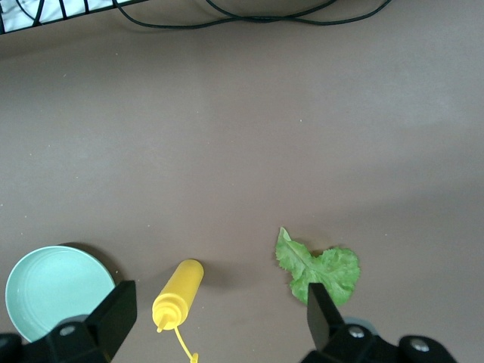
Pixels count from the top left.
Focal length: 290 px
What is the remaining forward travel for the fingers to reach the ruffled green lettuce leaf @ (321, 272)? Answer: 0.329 m.
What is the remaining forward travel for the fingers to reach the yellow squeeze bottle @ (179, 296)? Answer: 0.216 m.
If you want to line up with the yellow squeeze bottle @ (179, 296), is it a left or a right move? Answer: Left.
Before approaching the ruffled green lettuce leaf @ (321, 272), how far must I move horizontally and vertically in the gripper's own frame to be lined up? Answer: Right by 0.149 m / down by 0.135 m.
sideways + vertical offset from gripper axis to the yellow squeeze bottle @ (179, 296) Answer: Left by 0.073 m / down by 0.118 m.
